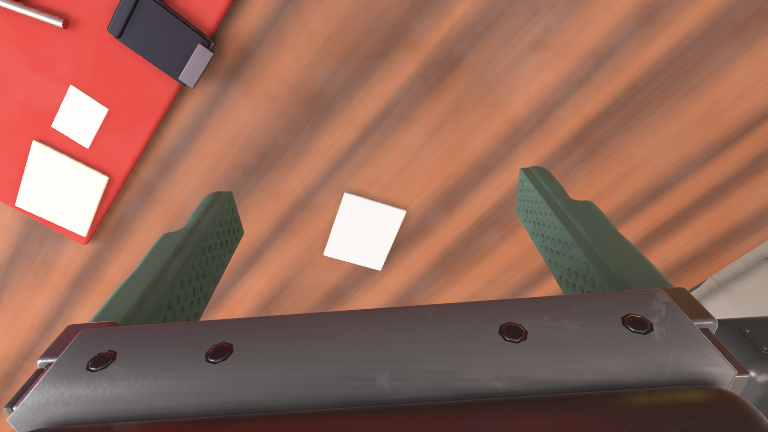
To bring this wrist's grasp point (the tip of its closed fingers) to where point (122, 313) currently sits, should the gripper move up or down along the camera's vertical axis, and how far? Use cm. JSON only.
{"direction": "down", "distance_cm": 3.0}

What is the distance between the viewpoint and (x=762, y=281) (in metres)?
1.234

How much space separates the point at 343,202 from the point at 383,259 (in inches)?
2.36

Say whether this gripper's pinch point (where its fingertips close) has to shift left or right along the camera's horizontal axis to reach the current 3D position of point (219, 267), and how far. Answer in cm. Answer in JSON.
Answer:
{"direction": "left", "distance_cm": 5.4}

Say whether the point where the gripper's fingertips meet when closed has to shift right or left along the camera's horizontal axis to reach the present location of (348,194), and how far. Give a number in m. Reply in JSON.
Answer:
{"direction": "left", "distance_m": 0.023}

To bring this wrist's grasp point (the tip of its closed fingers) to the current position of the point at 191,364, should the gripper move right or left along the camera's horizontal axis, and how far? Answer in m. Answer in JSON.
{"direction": "left", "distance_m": 0.030}

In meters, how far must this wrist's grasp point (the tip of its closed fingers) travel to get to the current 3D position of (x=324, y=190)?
0.145

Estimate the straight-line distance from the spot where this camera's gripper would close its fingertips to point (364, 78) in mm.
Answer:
129

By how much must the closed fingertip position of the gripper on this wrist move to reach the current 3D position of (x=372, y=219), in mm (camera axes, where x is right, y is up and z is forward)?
(-6, -8, 148)

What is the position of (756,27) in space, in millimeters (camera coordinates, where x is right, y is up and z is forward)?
(227, 115, 250)

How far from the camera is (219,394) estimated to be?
0.064m

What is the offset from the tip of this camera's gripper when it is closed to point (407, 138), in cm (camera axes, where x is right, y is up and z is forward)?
(1.9, 4.7, 11.9)

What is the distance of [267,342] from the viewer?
7.2 centimetres

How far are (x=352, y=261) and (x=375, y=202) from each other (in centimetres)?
5.7

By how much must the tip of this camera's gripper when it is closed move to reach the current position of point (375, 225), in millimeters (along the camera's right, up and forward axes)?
(-4, -13, 151)

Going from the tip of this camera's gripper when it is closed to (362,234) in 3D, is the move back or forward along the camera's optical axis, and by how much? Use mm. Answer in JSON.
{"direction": "forward", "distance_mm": 155}

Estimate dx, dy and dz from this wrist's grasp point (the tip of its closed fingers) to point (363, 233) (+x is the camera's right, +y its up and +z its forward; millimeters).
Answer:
(-13, -19, 154)

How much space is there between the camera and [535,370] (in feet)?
0.206

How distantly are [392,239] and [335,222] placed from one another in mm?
46

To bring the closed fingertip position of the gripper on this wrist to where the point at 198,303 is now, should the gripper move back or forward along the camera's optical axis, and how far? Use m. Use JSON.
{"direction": "back", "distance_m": 0.038}
